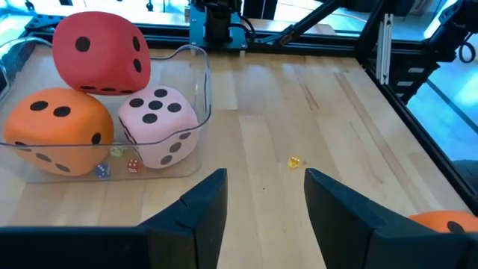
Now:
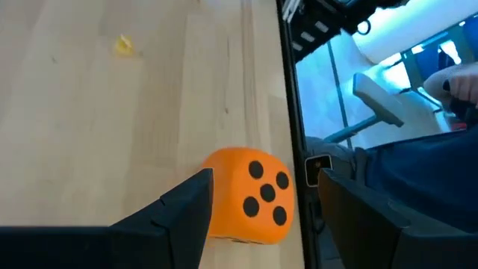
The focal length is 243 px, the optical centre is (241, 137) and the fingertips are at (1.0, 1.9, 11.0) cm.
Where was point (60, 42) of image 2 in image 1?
[262, 176]
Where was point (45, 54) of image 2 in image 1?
[260, 187]
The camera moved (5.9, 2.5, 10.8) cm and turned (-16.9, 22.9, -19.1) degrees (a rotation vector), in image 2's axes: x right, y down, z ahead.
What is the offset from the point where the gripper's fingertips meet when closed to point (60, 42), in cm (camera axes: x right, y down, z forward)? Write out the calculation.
In image 1: (262, 176)
Lens distortion: small
Corrected for the turn = (262, 176) rotated by (16.9, -22.9, 19.1) degrees = (161, 92)
Parallax in x = 161 - 60 = 101 px
Pixels from centre = 161 - 241 = -80 px
Depth = (focal length * move right - pixels from centre * move ahead) / parallax = (243 * 5.9 - (-80) * 10.8) / 101 = (1433.7 - (-864)) / 101 = 2297.7 / 101 = 22.7 cm
Right of the camera ~ -17.2 cm
Down from the camera ~ -9.0 cm
From the fingertips = (right, down, depth) - fingertips = (-17.2, -9.0, 22.7) - (1.0, 1.9, 11.0) = (-18.2, -10.9, 11.7) cm
If I closed now, would that point be between the fingertips? no
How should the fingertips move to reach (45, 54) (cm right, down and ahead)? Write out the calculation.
In image 1: (260, 187)
Lens distortion: small
Corrected for the turn = (260, 187) rotated by (16.9, -22.9, 19.1) degrees = (155, 102)
Parallax in x = 155 - 45 = 110 px
Pixels from centre = 155 - 241 = -86 px
Depth = (focal length * move right - pixels from centre * move ahead) / parallax = (243 * 5.9 - (-86) * 10.8) / 110 = (1433.7 - (-928.8)) / 110 = 2362.5 / 110 = 21.5 cm
Right of the camera ~ -17.6 cm
Down from the camera ~ -7.4 cm
From the fingertips = (right, down, depth) - fingertips = (-17.6, -7.4, 21.5) - (1.0, 1.9, 11.0) = (-18.6, -9.3, 10.5) cm
If I closed now, would that point be between the fingertips? no
